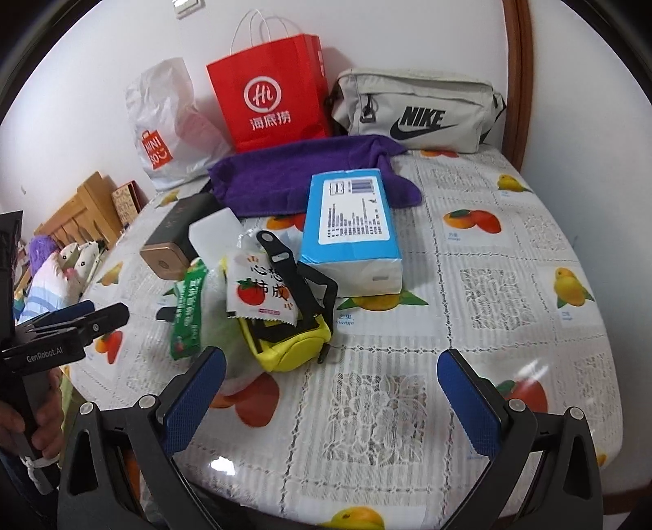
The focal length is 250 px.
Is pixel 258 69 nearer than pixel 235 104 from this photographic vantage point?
Yes

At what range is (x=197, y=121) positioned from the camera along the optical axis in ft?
1.438

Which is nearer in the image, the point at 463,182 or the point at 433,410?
the point at 433,410

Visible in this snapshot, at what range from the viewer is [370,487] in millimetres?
136

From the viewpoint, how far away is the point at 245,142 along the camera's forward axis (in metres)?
0.507

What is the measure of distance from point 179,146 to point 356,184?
44.2 cm

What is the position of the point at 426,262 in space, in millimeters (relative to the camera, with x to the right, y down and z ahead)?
(106, -17, 265)

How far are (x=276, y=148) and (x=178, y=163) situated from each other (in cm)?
24.3

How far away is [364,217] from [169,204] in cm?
48.7

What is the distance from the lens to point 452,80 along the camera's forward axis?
340 millimetres

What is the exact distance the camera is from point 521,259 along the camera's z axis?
24.3 cm

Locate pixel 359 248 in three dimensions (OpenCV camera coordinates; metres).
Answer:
(0.024, -0.024, 0.213)

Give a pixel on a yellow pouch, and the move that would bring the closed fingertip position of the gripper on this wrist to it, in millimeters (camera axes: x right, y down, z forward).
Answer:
(291, 350), offset (-31, 18, 52)

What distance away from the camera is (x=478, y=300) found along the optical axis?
0.223m

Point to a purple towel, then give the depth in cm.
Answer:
[285,175], 43.6 cm

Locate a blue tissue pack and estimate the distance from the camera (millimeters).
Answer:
(352, 232), 225 millimeters

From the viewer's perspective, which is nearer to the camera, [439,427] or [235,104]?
[439,427]

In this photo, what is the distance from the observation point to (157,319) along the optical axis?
25.8 centimetres

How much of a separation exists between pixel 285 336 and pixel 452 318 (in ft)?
0.501

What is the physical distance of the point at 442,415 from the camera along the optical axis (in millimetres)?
163
